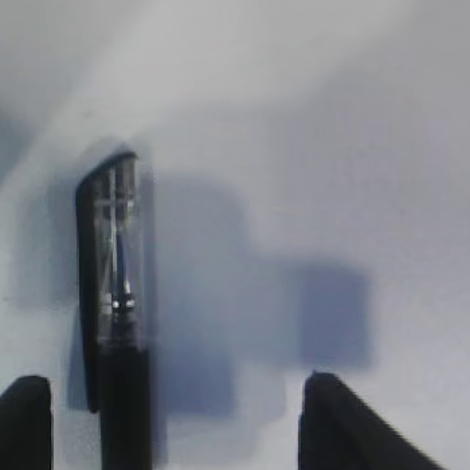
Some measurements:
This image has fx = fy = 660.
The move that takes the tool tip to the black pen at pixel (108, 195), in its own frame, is 0.5 in left, 1.5 in up and 0.7 in forward.
